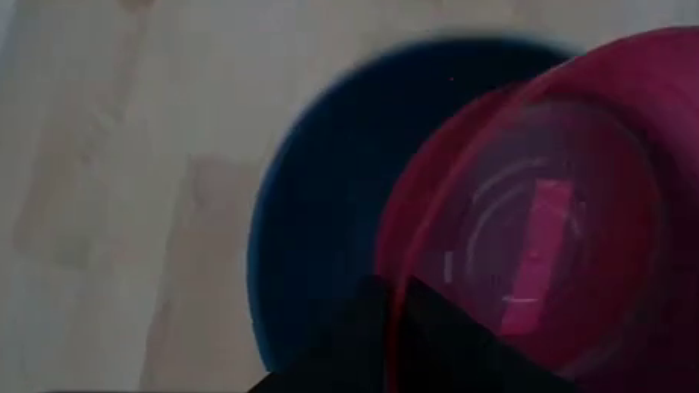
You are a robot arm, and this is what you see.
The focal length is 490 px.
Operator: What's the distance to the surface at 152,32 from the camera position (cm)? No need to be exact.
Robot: 30
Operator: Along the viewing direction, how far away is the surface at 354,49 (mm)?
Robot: 299
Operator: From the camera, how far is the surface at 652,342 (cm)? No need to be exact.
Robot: 15
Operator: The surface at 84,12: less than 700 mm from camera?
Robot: yes
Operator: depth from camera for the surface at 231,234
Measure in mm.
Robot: 264
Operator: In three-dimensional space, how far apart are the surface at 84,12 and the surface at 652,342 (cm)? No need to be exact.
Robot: 34
